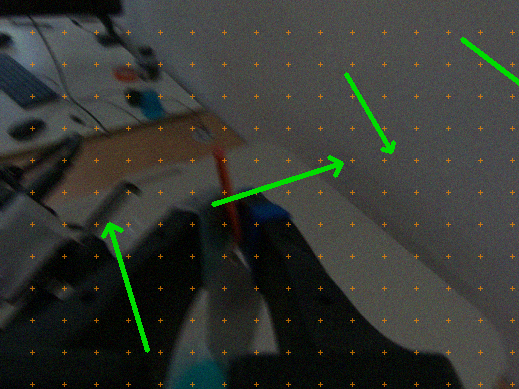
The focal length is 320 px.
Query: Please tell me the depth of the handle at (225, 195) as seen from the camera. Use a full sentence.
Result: As far as I can tell, the handle at (225, 195) is 116 mm from the camera.
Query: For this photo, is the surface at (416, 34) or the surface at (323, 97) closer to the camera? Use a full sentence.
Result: The surface at (416, 34) and the surface at (323, 97) differ in depth, and the closer of them is the surface at (416, 34).
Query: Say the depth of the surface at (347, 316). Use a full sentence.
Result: Looking through the camera, the surface at (347, 316) is about 62 mm away.
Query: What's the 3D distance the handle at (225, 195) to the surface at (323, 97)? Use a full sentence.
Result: Going straight from the handle at (225, 195) to the surface at (323, 97) covers 678 mm.
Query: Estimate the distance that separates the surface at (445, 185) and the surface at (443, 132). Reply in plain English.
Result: Straight-line distance, the surface at (445, 185) to the surface at (443, 132): 101 mm.
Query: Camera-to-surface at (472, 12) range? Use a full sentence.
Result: Looking through the camera, the surface at (472, 12) is about 467 mm away.
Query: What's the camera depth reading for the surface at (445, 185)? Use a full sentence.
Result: The camera is separated from the surface at (445, 185) by 586 mm.
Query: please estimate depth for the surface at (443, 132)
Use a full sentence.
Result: Relative to the camera, the surface at (443, 132) sits at a depth of 557 mm.
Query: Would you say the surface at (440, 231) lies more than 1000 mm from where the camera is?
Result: no
